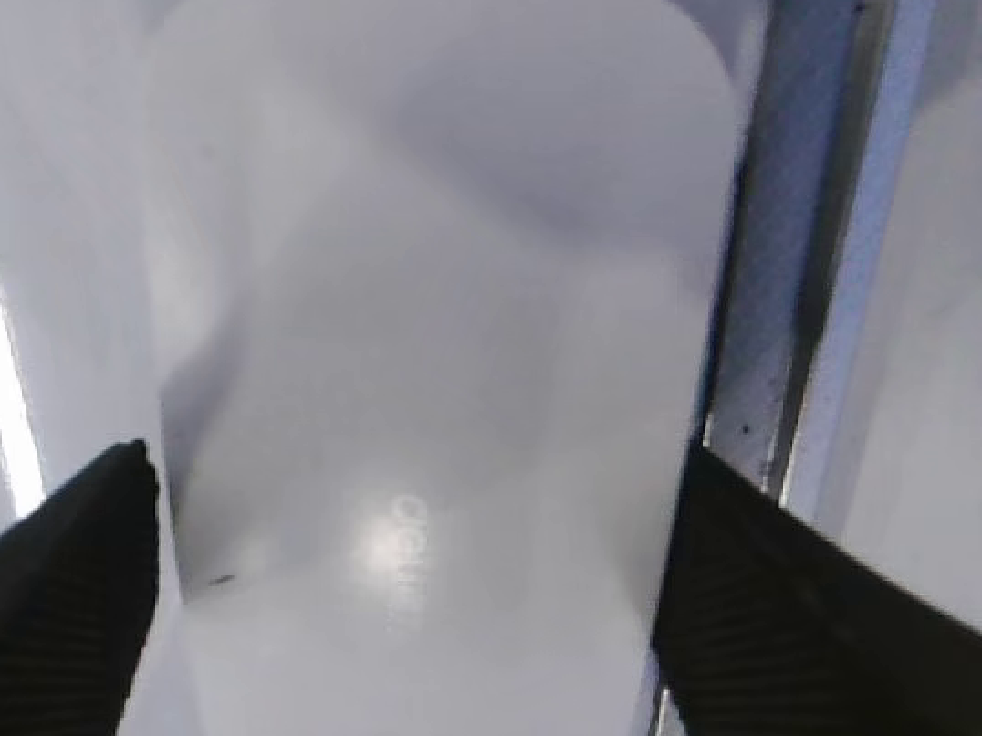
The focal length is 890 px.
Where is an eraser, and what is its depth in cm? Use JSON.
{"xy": [435, 322], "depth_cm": 9.8}
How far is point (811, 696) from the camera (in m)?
0.076
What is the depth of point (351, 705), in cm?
11.7
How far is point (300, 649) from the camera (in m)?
0.114
